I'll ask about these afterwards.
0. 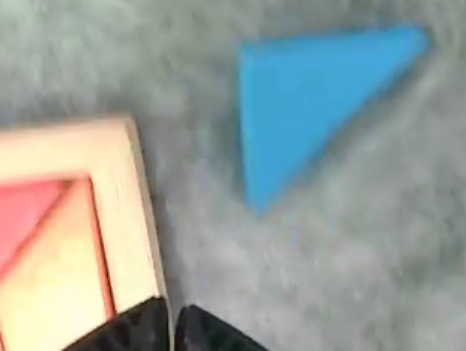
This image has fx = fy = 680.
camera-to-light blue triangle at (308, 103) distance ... 6 inches
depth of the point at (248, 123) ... 6 inches
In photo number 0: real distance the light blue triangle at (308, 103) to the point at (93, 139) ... 2 inches
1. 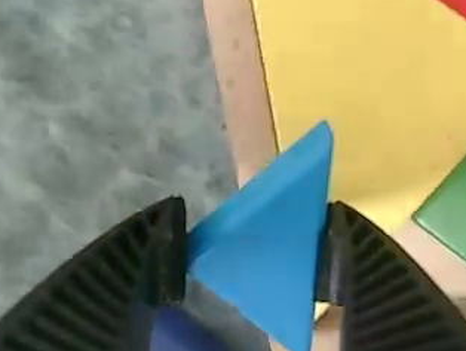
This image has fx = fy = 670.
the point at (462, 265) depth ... 6 inches
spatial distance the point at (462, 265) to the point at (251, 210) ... 2 inches
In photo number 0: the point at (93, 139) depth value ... 6 inches
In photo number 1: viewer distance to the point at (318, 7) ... 5 inches
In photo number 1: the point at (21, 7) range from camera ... 7 inches
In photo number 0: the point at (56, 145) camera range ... 6 inches
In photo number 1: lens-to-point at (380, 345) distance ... 4 inches
